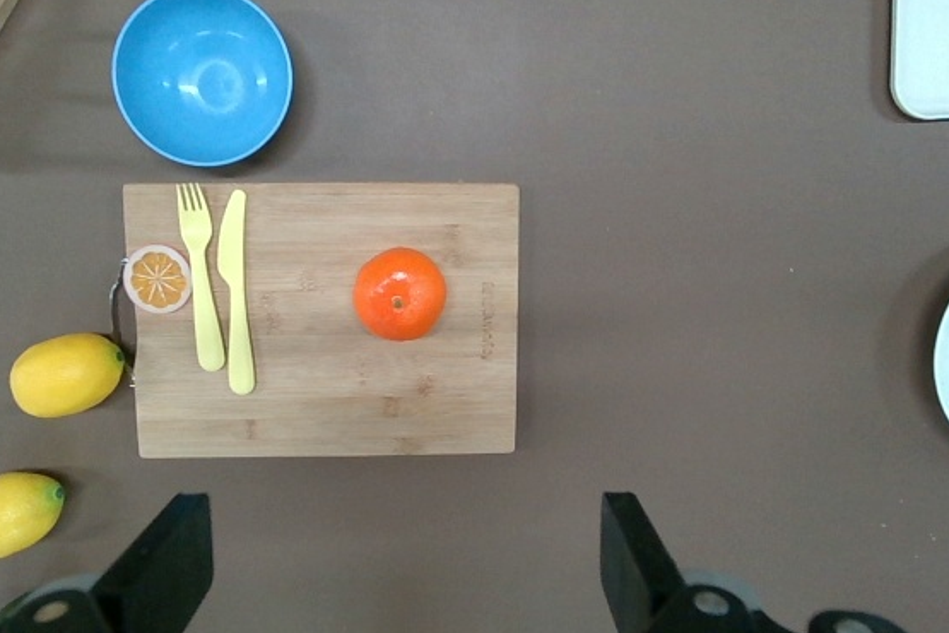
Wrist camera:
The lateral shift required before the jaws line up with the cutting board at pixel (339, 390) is 8.7 cm to the left.
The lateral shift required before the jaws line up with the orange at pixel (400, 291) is 2.8 cm to the left.
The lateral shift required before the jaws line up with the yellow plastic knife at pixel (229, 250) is 17.4 cm to the left.
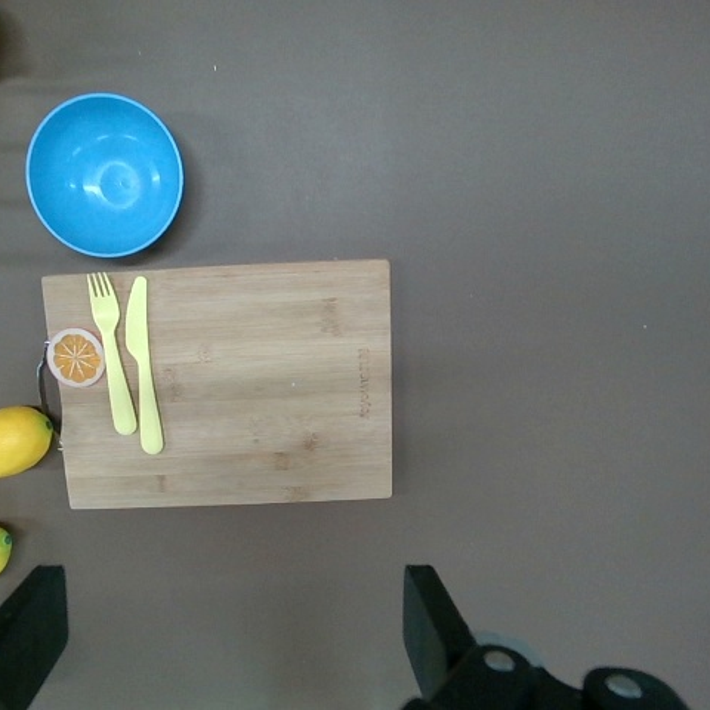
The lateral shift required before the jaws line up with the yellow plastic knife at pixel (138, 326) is 11.8 cm to the left.
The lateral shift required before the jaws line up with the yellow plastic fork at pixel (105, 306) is 14.8 cm to the left.
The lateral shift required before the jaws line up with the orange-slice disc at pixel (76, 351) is 18.0 cm to the left.
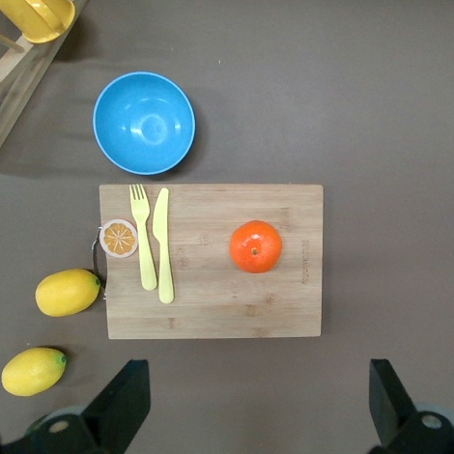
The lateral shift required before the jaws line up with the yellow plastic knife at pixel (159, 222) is 17.4 cm to the left.
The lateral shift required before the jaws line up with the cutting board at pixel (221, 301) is 8.7 cm to the left.
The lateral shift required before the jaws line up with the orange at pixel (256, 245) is 2.8 cm to the left.
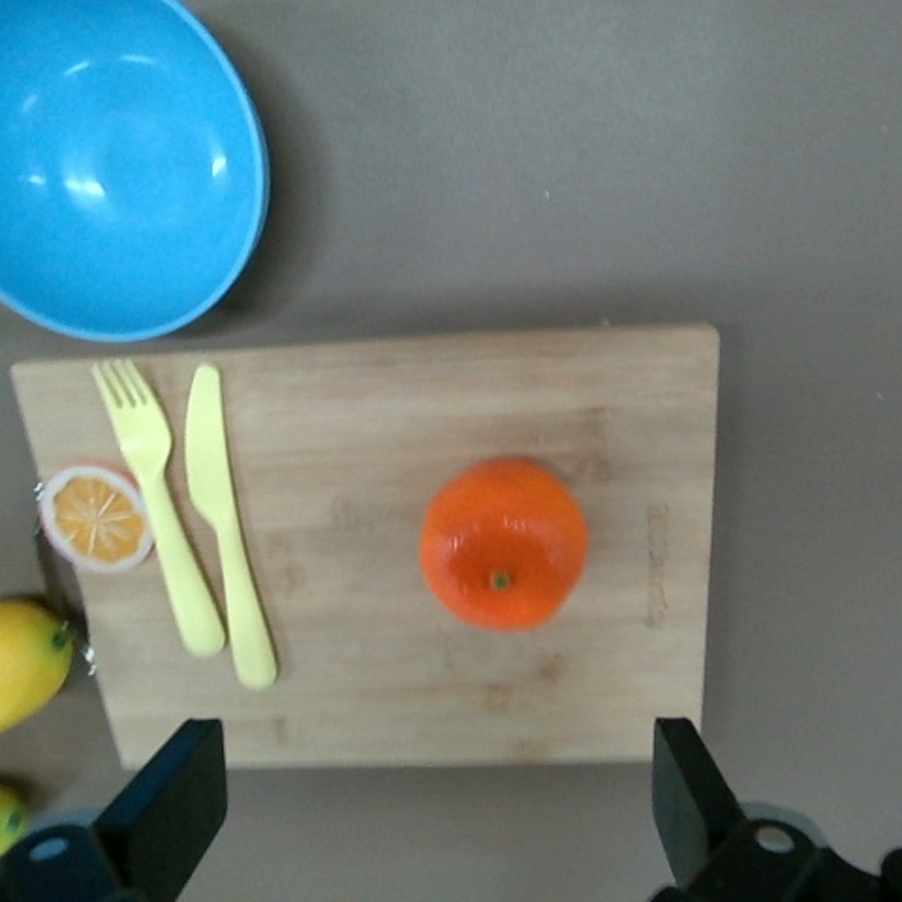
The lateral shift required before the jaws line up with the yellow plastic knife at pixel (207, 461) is 12.4 cm to the left.
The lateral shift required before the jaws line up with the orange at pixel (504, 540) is 1.7 cm to the right.
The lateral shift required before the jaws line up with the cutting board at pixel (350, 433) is 5.5 cm to the left.
